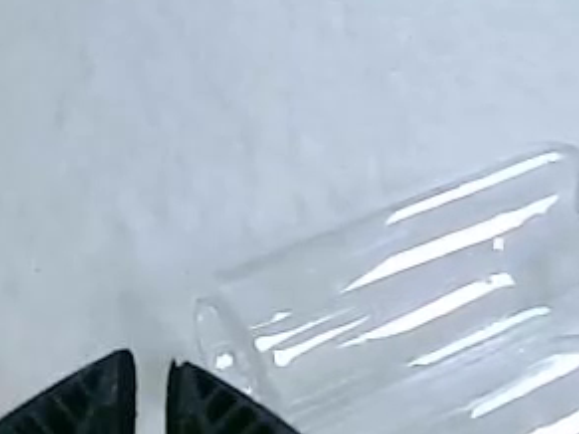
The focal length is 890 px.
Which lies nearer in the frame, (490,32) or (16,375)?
(16,375)

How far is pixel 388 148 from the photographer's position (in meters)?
0.253

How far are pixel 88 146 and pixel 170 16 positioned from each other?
0.180 ft

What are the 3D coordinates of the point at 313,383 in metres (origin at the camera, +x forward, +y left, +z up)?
(0.207, -0.006, -0.039)

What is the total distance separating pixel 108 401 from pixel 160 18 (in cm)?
16.9

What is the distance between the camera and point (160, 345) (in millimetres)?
208

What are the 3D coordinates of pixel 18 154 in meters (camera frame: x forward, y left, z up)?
(0.235, 0.072, 0.017)

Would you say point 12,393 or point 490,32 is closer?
point 12,393

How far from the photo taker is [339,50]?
0.894 feet

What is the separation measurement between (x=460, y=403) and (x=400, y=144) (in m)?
0.077

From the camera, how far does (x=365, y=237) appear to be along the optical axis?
23.4 cm

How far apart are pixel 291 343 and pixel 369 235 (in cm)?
3.9

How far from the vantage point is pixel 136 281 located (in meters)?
0.217

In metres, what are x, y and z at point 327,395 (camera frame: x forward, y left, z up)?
(0.206, -0.009, -0.041)

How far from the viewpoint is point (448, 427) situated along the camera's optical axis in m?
0.206

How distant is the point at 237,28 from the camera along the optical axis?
27.2cm

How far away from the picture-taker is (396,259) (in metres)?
0.231

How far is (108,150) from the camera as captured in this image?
0.787ft

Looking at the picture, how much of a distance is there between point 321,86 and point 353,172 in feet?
0.103

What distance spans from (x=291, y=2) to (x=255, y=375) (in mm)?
127
